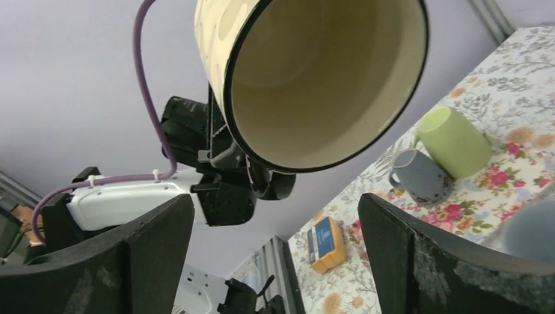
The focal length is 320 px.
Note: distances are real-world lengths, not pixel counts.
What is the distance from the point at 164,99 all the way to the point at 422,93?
0.606 metres

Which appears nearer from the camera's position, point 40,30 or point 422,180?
point 422,180

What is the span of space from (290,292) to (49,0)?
2.486ft

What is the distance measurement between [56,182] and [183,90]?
0.379 m

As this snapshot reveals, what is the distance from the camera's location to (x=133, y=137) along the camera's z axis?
0.744 metres

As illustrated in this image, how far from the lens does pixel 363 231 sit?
144mm

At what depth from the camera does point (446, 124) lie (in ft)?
1.598

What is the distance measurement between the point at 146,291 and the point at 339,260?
0.544 meters

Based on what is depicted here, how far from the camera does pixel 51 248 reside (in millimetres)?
428

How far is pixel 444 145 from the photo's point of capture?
49.9 centimetres

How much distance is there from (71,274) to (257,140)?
0.088m

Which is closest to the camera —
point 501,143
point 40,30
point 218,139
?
point 218,139

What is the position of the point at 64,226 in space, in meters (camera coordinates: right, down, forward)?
(-0.274, 0.090, 0.411)

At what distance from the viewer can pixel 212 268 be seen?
34.77 inches

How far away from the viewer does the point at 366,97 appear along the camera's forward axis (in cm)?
15.7

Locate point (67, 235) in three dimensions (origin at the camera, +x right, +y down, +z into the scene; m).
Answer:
(-0.274, 0.103, 0.417)

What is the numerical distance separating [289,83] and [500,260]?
13.5cm

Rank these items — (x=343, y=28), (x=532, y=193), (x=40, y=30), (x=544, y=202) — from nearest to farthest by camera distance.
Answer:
(x=343, y=28) → (x=544, y=202) → (x=532, y=193) → (x=40, y=30)

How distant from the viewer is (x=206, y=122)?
0.341 m

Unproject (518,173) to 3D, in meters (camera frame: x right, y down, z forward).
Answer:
(0.341, 0.024, 0.453)

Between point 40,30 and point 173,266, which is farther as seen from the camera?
point 40,30

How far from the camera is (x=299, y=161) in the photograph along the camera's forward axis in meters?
0.143
